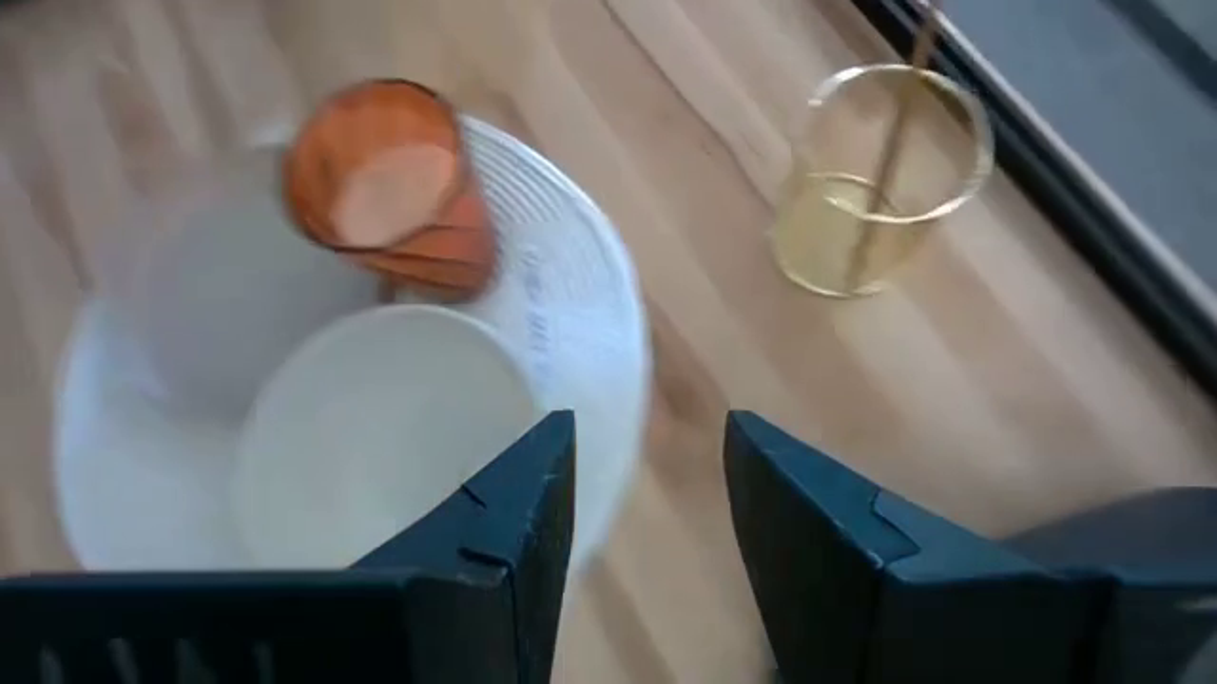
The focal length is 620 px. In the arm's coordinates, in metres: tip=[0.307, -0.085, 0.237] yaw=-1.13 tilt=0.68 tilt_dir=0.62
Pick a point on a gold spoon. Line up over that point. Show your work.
Gold spoon: pixel (909, 95)
Where the gripper would land: (688, 510)
Error right in the picture ~ 0.151 m
Error up in the picture ~ 0.254 m
Picture right, in the arm's axes = (cos(yaw), sin(yaw)) = (cos(-1.13), sin(-1.13)) = (0.427, -0.904)
Picture up, in the arm's axes = (-sin(yaw), cos(yaw)) = (0.904, 0.427)
Move = error right * picture right + error up * picture up = 0.151 * (0.427, -0.904) + 0.254 * (0.904, 0.427) = (0.294, -0.028) m
New position = tip + move = (0.307, -0.085) + (0.294, -0.028) = (0.601, -0.113) m
Length of the move = sqrt(0.294**2 + (-0.028)**2) = 0.295 m
Lined up to begin with (within 0.02 m)? 0.295 >= 0.02, so no
